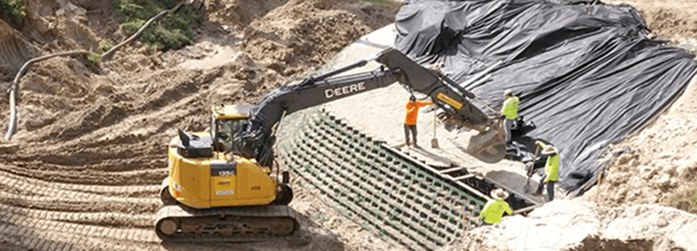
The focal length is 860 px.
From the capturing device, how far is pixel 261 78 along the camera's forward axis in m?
21.8

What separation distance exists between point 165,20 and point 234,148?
12.1 meters

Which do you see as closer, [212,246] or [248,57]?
[212,246]

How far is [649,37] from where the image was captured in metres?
19.5

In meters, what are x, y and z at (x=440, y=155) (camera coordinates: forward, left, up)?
(16.59, -1.77, -0.57)

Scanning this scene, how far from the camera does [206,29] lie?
25516 mm

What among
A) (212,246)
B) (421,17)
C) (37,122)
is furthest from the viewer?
(421,17)

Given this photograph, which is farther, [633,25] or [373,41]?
[373,41]

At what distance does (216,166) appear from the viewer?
1388cm

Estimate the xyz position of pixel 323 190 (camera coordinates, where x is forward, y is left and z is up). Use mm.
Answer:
(16500, 473, -1255)

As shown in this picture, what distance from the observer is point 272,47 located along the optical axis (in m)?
23.2

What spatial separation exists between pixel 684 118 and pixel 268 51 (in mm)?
11593

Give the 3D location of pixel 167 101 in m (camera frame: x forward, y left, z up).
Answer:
(20.33, 4.28, 0.57)

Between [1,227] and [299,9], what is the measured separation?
13104 mm

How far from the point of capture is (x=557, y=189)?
1520 cm

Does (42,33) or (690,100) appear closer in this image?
(690,100)

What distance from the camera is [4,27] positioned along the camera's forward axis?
20.2 metres

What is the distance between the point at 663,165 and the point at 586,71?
5.54m

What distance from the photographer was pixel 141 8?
25.1 metres

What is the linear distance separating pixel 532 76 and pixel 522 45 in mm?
1364

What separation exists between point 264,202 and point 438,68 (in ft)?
13.2

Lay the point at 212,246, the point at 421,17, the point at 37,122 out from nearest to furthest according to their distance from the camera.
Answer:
1. the point at 212,246
2. the point at 37,122
3. the point at 421,17

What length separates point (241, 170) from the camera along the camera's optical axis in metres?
13.9
